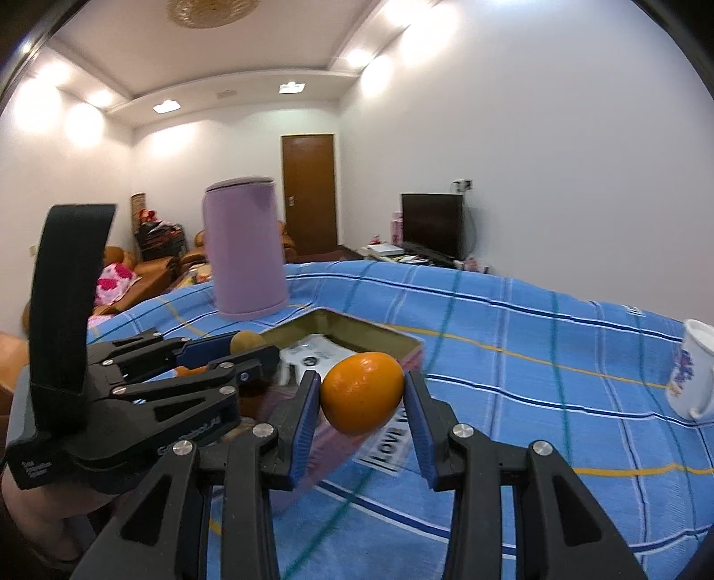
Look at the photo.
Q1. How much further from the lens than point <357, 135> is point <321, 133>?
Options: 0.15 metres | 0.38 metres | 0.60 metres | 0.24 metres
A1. 0.60 metres

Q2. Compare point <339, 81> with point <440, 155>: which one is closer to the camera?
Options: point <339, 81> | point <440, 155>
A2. point <440, 155>

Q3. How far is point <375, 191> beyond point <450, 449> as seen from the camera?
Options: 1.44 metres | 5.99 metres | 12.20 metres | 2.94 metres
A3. 2.94 metres

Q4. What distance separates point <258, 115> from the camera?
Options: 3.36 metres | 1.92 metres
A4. 3.36 metres

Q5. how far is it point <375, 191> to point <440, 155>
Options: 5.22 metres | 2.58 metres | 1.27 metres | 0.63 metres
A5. 1.27 metres

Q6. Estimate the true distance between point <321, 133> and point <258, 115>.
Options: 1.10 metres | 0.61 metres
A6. 1.10 metres

